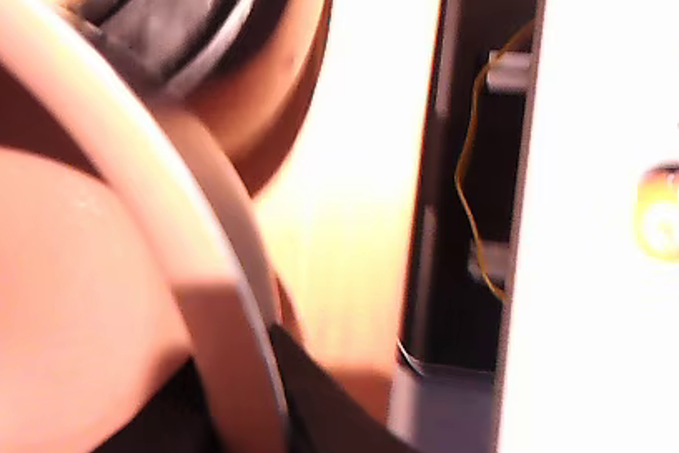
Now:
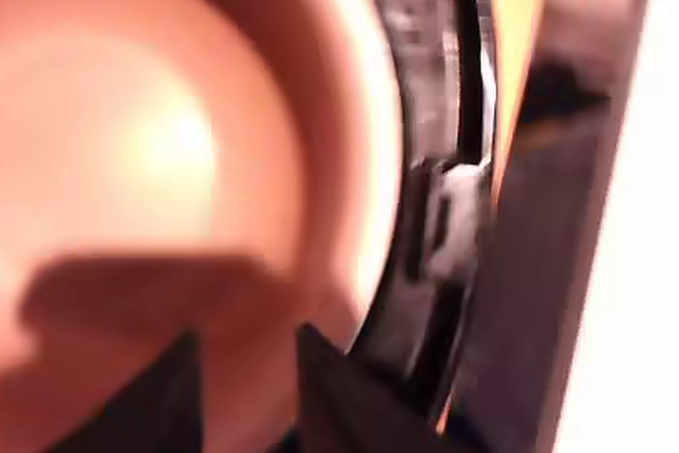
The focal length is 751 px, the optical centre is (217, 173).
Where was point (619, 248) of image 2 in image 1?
out of view
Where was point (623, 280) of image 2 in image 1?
out of view
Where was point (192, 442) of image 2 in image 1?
on the gripper
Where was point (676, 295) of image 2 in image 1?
out of view
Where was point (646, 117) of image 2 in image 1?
out of view
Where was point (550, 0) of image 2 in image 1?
out of view
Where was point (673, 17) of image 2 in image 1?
out of view
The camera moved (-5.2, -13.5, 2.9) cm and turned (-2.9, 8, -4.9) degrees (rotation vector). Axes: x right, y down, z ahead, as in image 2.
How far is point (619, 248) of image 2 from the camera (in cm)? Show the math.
Match in image 1: out of view, so can't triangulate
Estimated depth ≈ 31.6 cm
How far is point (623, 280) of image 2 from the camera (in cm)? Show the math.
Match in image 1: out of view, so can't triangulate
Estimated depth ≈ 31.7 cm
